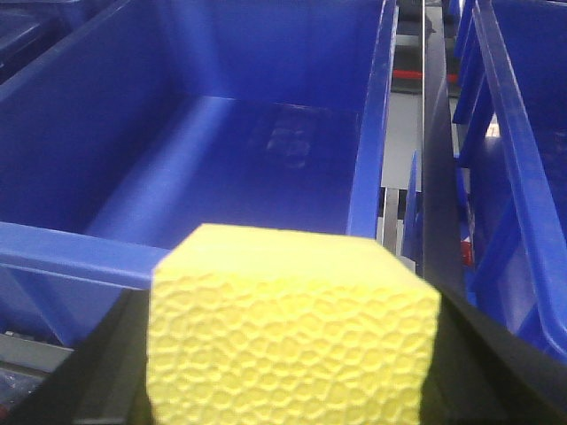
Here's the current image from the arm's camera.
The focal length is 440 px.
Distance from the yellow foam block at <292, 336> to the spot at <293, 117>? 61.5 centimetres
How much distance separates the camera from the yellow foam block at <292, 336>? 7.8 centimetres
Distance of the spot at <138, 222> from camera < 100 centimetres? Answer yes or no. yes
